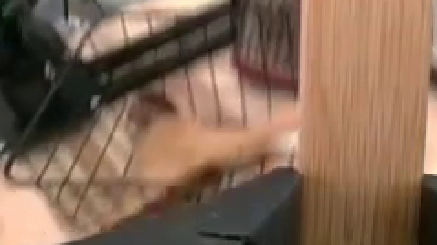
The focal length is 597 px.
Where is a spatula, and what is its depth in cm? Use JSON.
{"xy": [364, 4], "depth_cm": 9.5}
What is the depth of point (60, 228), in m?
0.568
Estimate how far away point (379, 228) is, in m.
0.098
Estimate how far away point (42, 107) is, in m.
0.637
